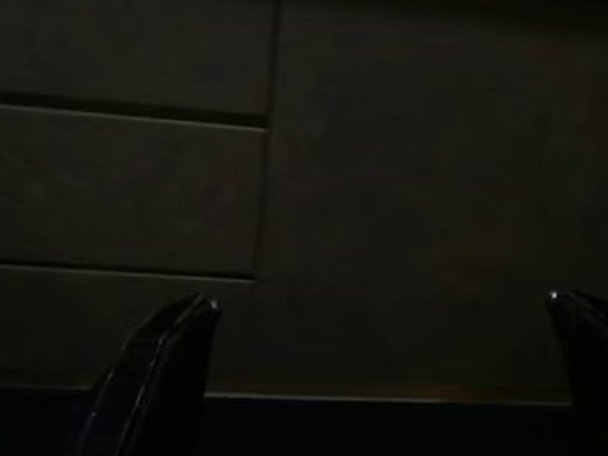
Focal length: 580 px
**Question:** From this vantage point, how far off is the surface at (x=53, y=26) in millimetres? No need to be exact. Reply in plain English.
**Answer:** The estimated depth of the surface at (x=53, y=26) from the camera is 566 mm.

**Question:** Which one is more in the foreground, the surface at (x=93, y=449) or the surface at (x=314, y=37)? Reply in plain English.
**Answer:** Weighing the surface at (x=93, y=449) against the surface at (x=314, y=37) for camera distance, the nearer is the surface at (x=93, y=449).

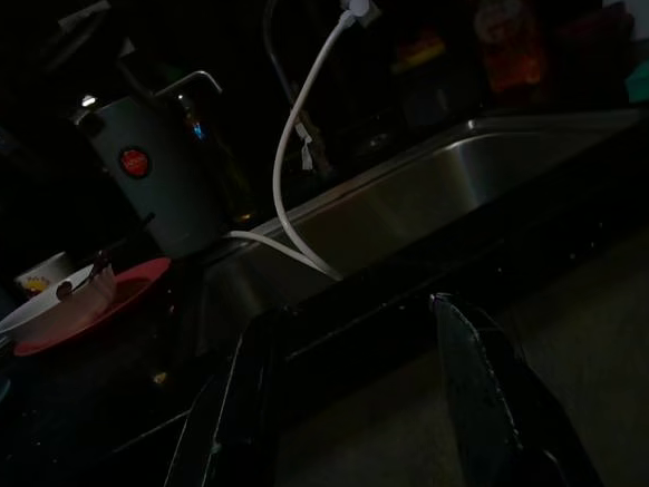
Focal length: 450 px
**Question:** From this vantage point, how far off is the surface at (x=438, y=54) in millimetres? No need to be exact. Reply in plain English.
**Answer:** The estimated depth of the surface at (x=438, y=54) from the camera is 771 mm.

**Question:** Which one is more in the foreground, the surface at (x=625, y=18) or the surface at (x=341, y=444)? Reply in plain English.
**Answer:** Weighing the surface at (x=625, y=18) against the surface at (x=341, y=444) for camera distance, the nearer is the surface at (x=341, y=444).

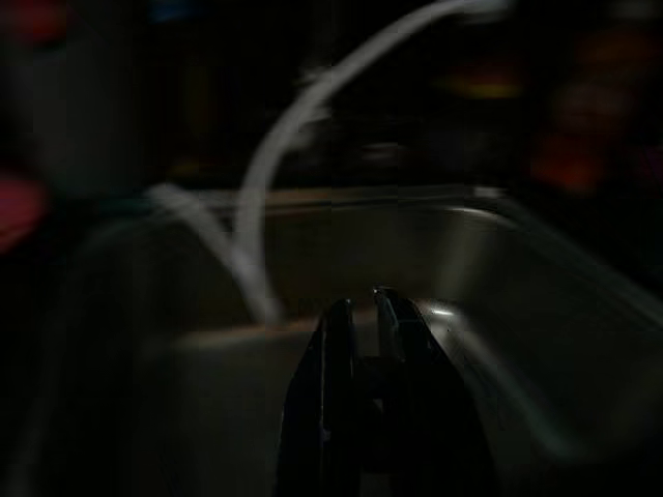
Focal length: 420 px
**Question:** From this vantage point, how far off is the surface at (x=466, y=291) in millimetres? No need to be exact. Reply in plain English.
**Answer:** The estimated depth of the surface at (x=466, y=291) from the camera is 550 mm.

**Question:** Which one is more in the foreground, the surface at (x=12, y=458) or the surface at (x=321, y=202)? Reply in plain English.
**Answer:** Weighing the surface at (x=12, y=458) against the surface at (x=321, y=202) for camera distance, the nearer is the surface at (x=12, y=458).

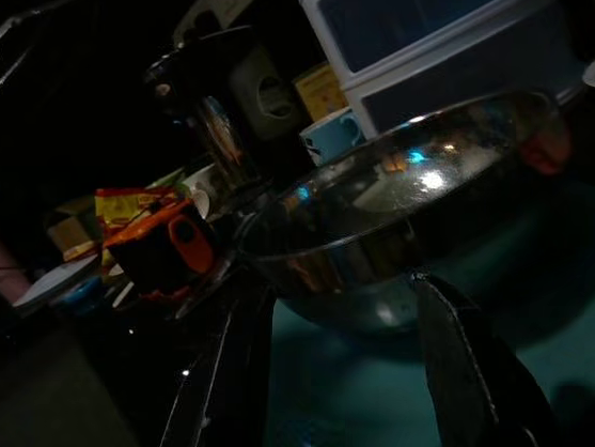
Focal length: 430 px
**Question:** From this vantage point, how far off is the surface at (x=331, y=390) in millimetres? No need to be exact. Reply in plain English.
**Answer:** The estimated depth of the surface at (x=331, y=390) from the camera is 187 mm.

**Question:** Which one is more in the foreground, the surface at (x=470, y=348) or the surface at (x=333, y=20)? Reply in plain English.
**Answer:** Weighing the surface at (x=470, y=348) against the surface at (x=333, y=20) for camera distance, the nearer is the surface at (x=470, y=348).

